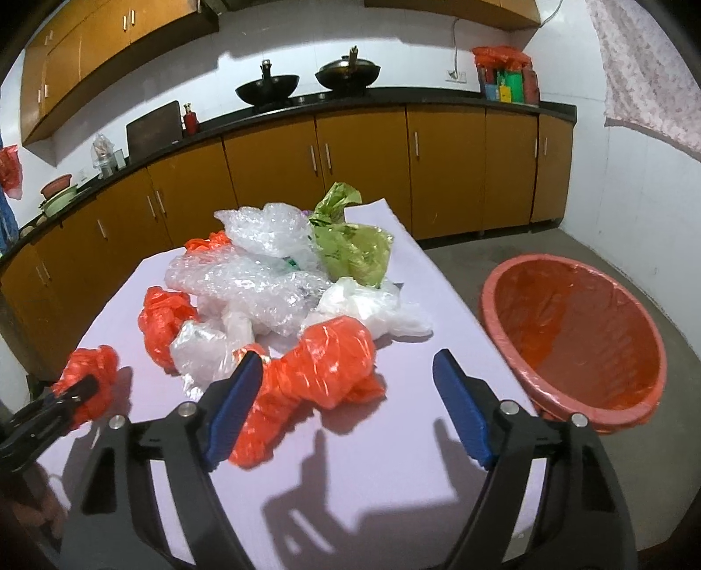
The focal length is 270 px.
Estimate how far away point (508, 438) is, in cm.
5.4
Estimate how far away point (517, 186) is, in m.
1.162
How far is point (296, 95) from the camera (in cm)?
123.7
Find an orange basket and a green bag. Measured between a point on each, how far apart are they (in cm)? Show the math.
Orange basket: pixel (574, 338), depth ≈ 31.3 cm
Green bag: pixel (355, 250), depth ≈ 25.7 cm
Difference across the image ≈ 37.7 cm
Depth difference = 31.3 - 25.7 = 5.6 cm
Total distance = √(difference across the image² + depth difference²) = √(37.7² + 5.6²) = 38.1 cm
